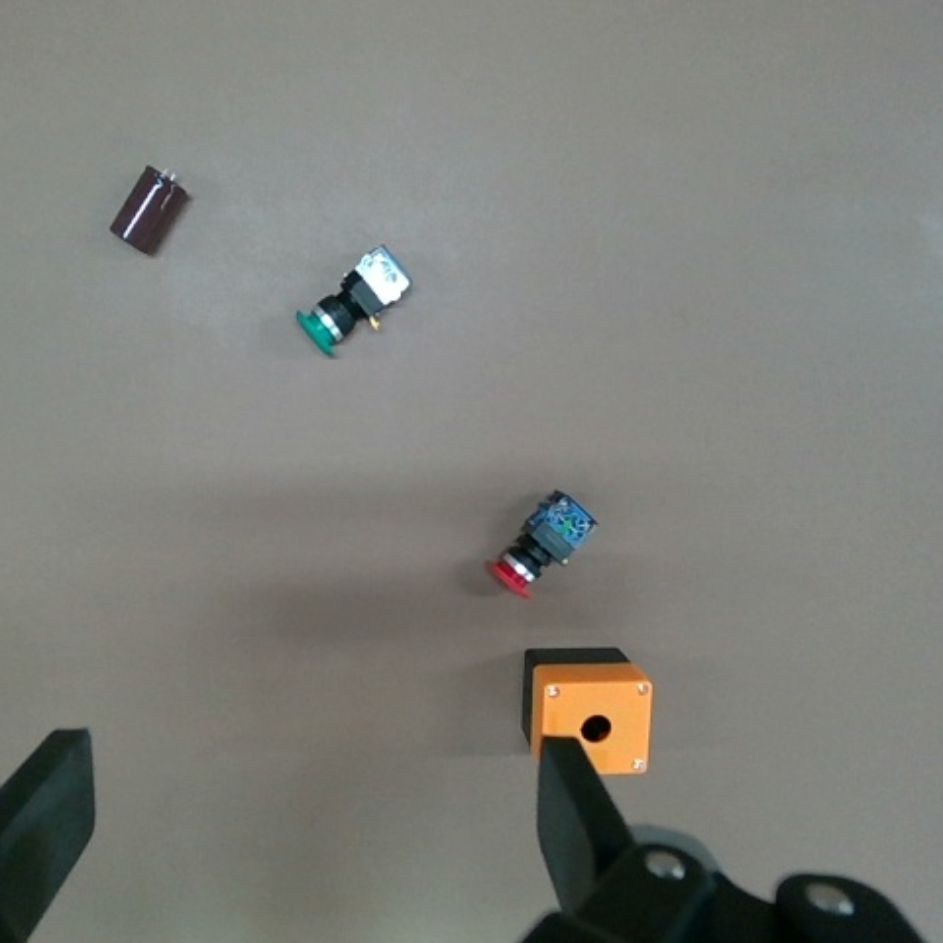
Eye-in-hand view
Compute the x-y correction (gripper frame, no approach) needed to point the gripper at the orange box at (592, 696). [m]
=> Move the gripper 0.169 m to the right and 0.138 m down.
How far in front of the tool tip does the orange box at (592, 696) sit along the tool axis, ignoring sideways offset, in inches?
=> Estimated 13.9 in.
